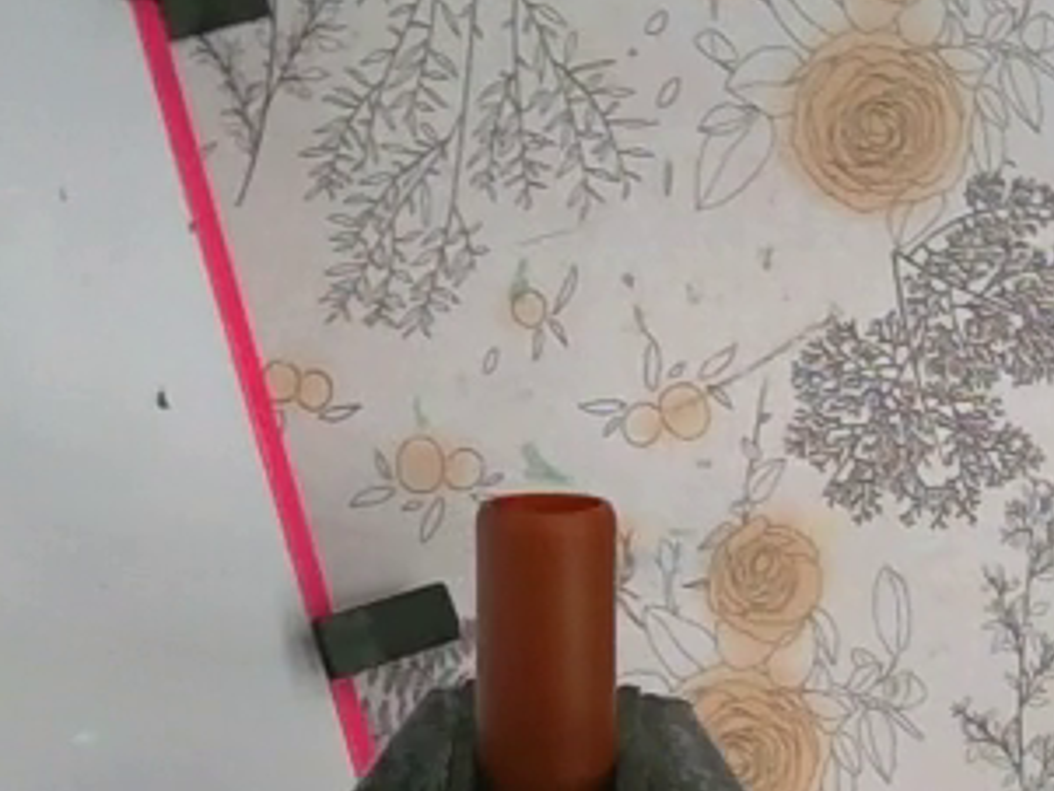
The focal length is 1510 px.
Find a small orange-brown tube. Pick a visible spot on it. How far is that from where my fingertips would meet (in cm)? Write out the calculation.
Where the fingertips would meet: at (569, 731), depth ≈ 14.9 cm
Small orange-brown tube: at (548, 533), depth ≈ 11.1 cm
Ahead = object depth - fingertip depth = 11.1 - 14.9 = -3.8 cm
Right of the fingertips ≈ -0.1 cm
Down from the fingertips ≈ -1.9 cm
Total distance = sqrt(ahead^2 + right^2 + down^2) = sqrt((-3.8)^2 + (-0.1)^2 + (-1.9)^2) = 4.2 cm
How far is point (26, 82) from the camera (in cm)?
28.8
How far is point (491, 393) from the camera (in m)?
0.34
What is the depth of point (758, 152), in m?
0.34
